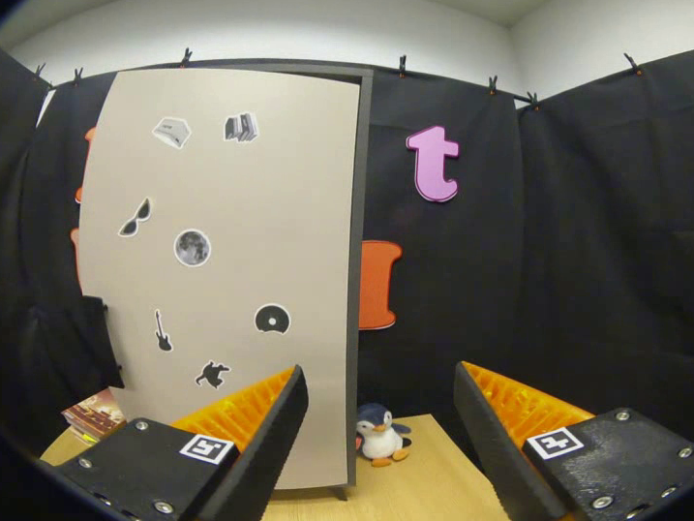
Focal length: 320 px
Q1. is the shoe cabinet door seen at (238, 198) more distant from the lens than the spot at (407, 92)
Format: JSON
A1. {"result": false}

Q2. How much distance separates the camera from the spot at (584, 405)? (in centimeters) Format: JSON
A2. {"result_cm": 68.3}

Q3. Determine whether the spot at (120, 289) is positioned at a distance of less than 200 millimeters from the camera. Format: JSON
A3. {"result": false}

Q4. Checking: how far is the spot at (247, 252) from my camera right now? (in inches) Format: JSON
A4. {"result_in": 13.6}

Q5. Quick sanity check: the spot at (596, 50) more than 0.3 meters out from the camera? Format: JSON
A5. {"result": true}

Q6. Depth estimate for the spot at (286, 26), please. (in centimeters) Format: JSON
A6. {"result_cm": 108.7}

